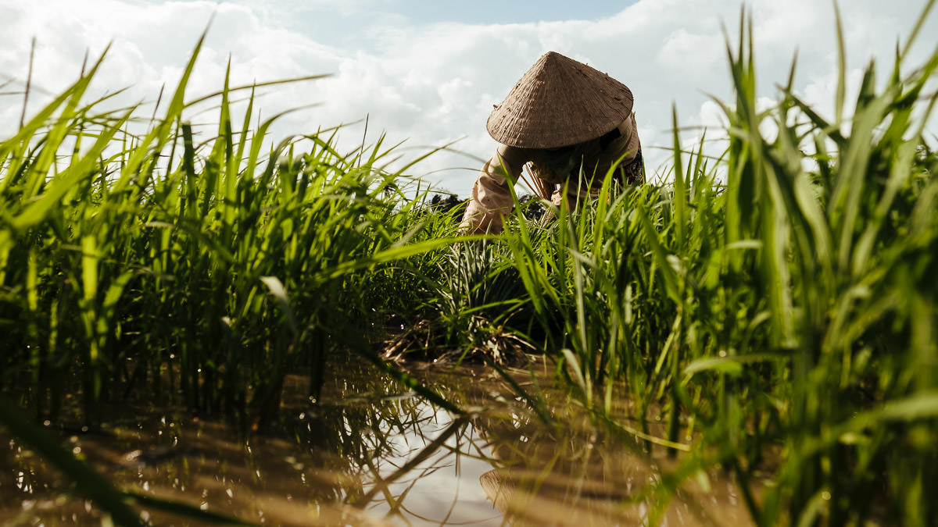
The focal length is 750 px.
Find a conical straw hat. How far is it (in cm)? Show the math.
Position in the image: (559, 106)
Edges: (486, 122), (628, 89)
Apparent size = sqrt((628 - 486)**2 + (122 - 89)**2) = 146 px
Real size ~ 41.0 cm
Depth = focal length * real size / apparent size = 750 * 41.0 / 146 = 210.6 cm
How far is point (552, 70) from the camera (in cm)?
211.6
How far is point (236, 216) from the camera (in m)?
0.895
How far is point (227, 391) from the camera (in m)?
0.876
